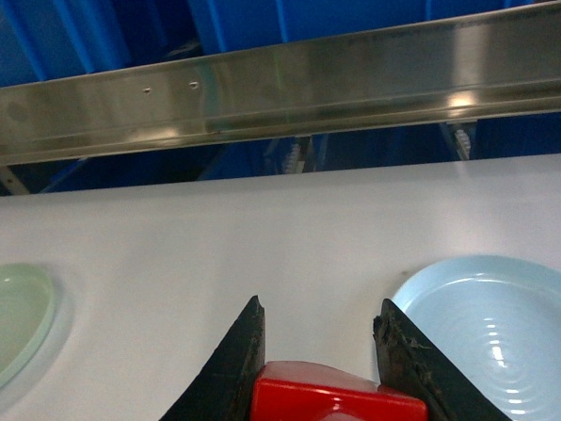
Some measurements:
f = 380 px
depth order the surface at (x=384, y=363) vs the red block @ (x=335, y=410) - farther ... the surface at (x=384, y=363)
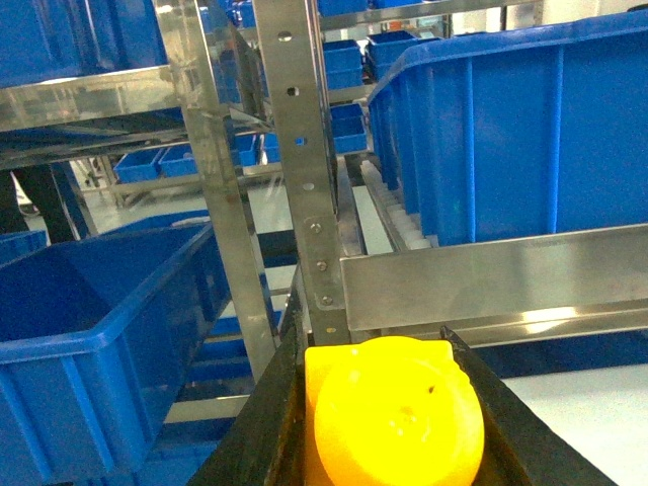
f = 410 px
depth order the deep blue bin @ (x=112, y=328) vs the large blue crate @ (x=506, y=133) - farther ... the deep blue bin
